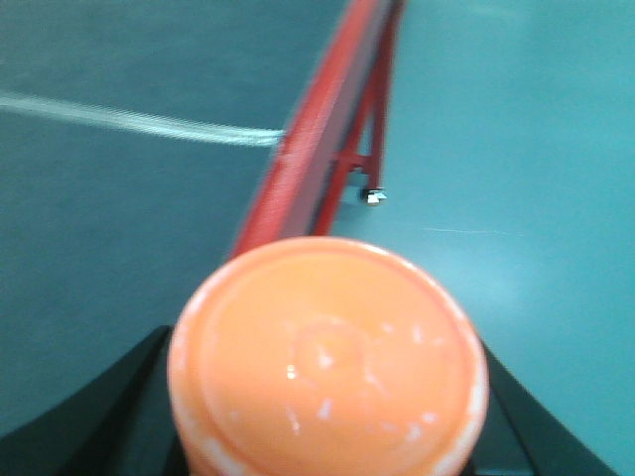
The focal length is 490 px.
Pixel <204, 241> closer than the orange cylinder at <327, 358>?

No

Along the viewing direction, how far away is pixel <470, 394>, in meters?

0.083 m

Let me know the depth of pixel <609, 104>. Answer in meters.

1.776 m

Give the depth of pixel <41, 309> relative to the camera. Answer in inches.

15.6 in

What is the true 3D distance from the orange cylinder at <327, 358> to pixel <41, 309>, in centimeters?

38.0 cm

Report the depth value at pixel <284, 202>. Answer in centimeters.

46.4 cm

